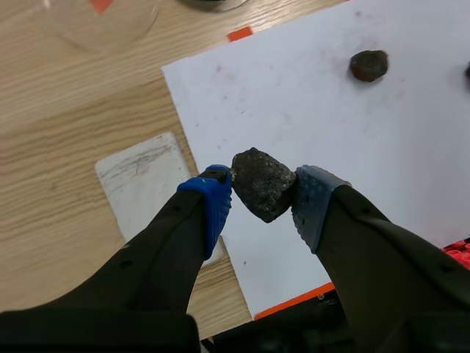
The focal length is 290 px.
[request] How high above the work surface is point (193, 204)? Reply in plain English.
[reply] It's 11.8 cm up.
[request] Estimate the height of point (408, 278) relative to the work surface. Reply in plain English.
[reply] It's 14.8 cm up.
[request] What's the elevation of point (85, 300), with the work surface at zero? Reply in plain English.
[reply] Its height is 15.6 cm.
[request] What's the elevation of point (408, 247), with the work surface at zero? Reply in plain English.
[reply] Its height is 14.5 cm.
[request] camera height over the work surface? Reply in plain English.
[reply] It's 22.3 cm up.
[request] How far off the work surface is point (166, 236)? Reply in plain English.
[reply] Its height is 13.5 cm.
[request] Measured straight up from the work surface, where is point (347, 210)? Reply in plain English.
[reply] Its height is 12.3 cm.
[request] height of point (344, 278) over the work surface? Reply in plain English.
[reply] Its height is 11.6 cm.
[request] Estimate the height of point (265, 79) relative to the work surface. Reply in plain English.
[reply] Its height is 0.0 cm.
